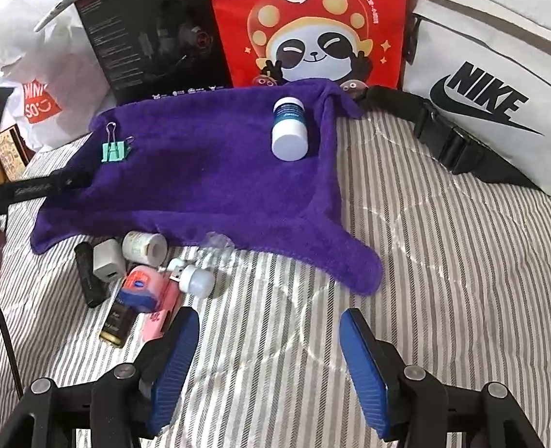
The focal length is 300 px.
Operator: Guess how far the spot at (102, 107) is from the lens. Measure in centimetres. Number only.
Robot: 42.8
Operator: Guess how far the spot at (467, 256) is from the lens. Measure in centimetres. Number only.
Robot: 21.8
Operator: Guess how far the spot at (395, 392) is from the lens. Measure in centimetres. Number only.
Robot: 6.6
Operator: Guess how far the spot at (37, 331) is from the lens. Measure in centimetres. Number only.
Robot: 22.5
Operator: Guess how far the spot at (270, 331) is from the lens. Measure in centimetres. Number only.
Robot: 20.8
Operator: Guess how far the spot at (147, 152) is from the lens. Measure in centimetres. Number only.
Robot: 35.4
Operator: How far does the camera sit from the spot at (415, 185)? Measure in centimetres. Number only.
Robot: 27.2
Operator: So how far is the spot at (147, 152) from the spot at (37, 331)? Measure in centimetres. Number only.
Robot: 25.6
